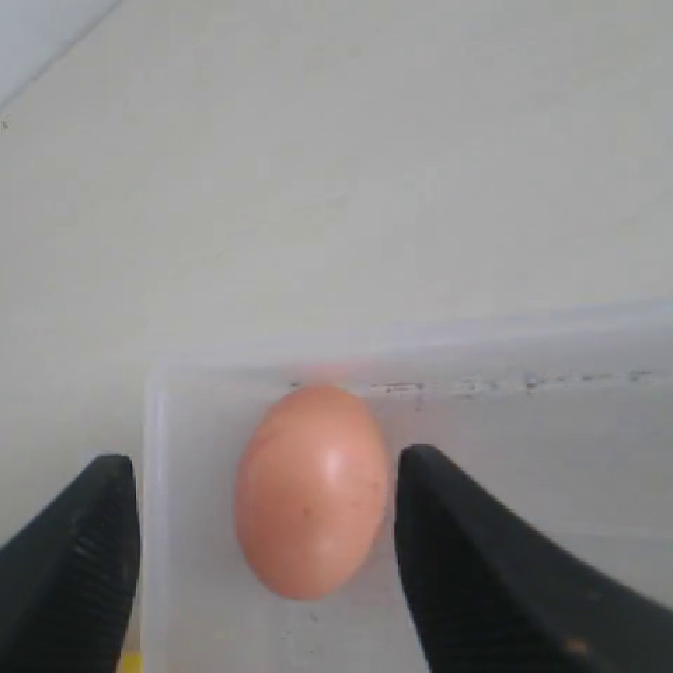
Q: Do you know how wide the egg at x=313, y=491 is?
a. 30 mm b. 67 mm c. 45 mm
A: c
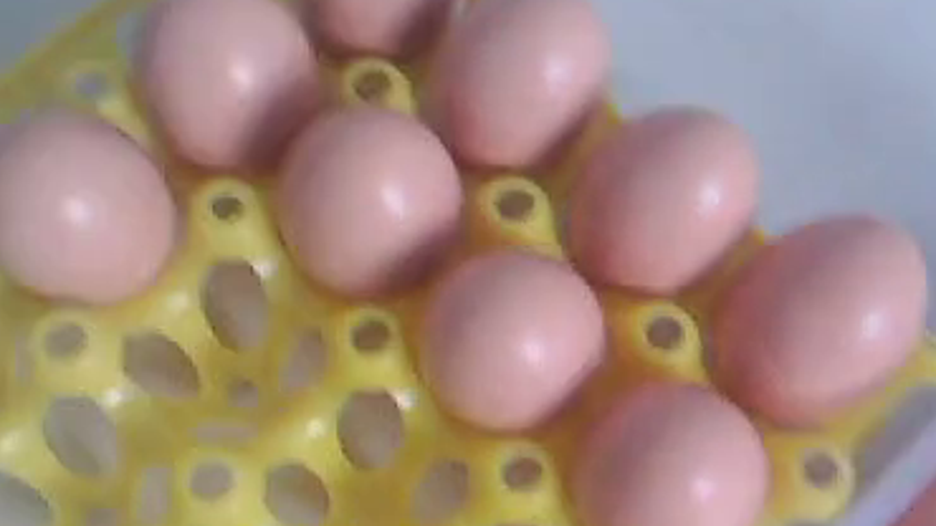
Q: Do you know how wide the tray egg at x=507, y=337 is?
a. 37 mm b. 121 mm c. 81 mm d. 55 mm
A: a
